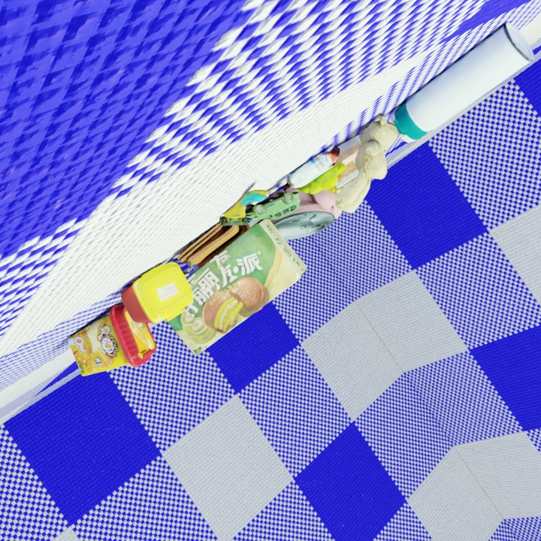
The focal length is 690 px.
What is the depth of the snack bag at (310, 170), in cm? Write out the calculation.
Opposite edges: (288, 186), (339, 148)
Actual size ≈ 9.5 cm
Size in pixels = √((339 − 288)² + (186 − 148)²) = 64 px
Depth = focal length × actual size / size in pixels = 690 × 9.5 / 64 = 102.4 cm
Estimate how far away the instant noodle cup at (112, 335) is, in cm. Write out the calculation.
Opposite edges: (74, 357), (148, 325)
Actual size ≈ 14.7 cm
Size in pixels = √((148 − 74)² + (357 − 325)²) = 81 px
Depth = focal length × actual size / size in pixels = 690 × 14.7 / 81 = 125.2 cm
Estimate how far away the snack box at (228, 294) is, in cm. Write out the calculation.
Opposite edges: (175, 332), (288, 243)
Actual size ≈ 23.8 cm
Size in pixels = √((288 − 175)² + (332 − 243)²) = 144 px
Depth = focal length × actual size / size in pixels = 690 × 23.8 / 144 = 114.0 cm
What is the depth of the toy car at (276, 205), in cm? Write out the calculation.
Opposite edges: (246, 219), (300, 198)
Actual size ≈ 8.9 cm
Size in pixels = √((300 − 246)² + (219 − 198)²) = 58 px
Depth = focal length × actual size / size in pixels = 690 × 8.9 / 58 = 105.9 cm
